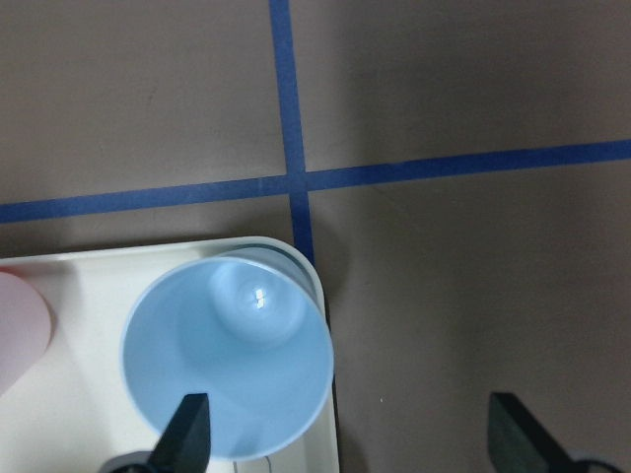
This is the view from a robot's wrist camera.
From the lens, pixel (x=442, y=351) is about 25.1 cm away.
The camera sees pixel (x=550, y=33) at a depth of 22.6 cm.
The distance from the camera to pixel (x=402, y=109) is 23.2 cm.
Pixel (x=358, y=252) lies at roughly 24.3 cm from the camera.
